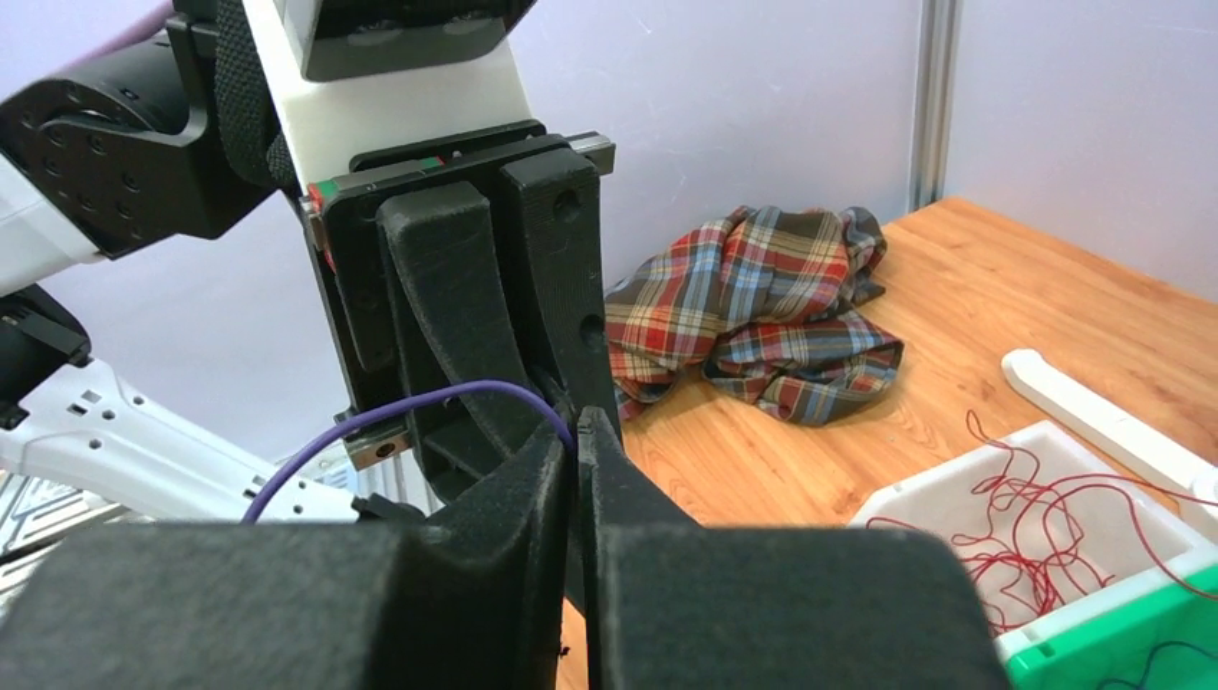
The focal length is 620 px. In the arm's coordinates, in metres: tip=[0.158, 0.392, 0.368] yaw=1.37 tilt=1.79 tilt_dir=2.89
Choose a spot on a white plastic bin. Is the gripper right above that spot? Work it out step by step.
White plastic bin: at (932, 502)
Spot straight below the gripper: below the picture
Gap right in the picture ≈ 0.178 m
Gap up in the picture ≈ 0.174 m
Picture right, in the arm's axes = (cos(yaw), sin(yaw)) = (cos(1.37), sin(1.37)) = (0.199, 0.980)
Picture up, in the arm's axes = (-sin(yaw), cos(yaw)) = (-0.980, 0.199)
Move = gap right * picture right + gap up * picture up = 0.178 * (0.199, 0.980) + 0.174 * (-0.980, 0.199) = (-0.135, 0.209) m
Target = tip + move = (0.158, 0.392) + (-0.135, 0.209) = (0.023, 0.601) m
Distance to move = sqrt((-0.135)^2 + 0.209^2) = 0.249 m
Lined up (within 0.02 m)? 0.249 >= 0.02, so no
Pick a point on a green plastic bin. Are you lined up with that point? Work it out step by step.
Green plastic bin: at (1098, 653)
Spot straight below the gripper: below the picture
Gap right in the picture ≈ 0.219 m
Gap up in the picture ≈ 0.061 m
Picture right, in the arm's axes = (cos(yaw), sin(yaw)) = (cos(1.37), sin(1.37)) = (0.199, 0.980)
Picture up, in the arm's axes = (-sin(yaw), cos(yaw)) = (-0.980, 0.199)
Move = gap right * picture right + gap up * picture up = 0.219 * (0.199, 0.980) + 0.061 * (-0.980, 0.199) = (-0.016, 0.227) m
Target = tip + move = (0.158, 0.392) + (-0.016, 0.227) = (0.142, 0.619) m
Distance to move = sqrt((-0.016)^2 + 0.227^2) = 0.228 m
Lined up (within 0.02 m)? 0.228 >= 0.02, so no
